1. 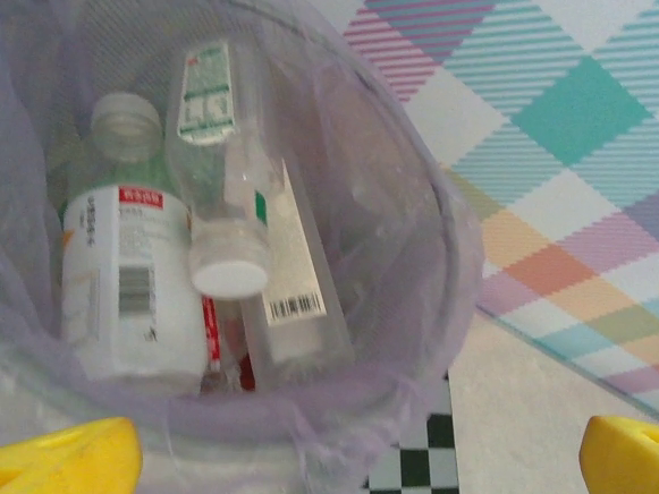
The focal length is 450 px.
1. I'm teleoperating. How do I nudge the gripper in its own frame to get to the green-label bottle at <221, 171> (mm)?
73 left, 16 up and 173 forward
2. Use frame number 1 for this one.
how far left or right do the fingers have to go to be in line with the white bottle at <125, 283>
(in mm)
109 left
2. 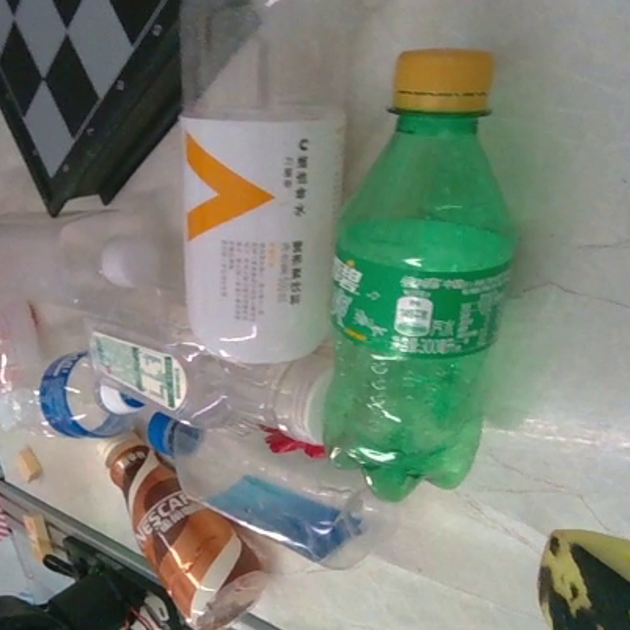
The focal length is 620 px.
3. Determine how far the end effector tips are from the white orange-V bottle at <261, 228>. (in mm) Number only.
161
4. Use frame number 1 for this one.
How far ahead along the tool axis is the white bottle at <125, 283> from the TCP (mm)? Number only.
117
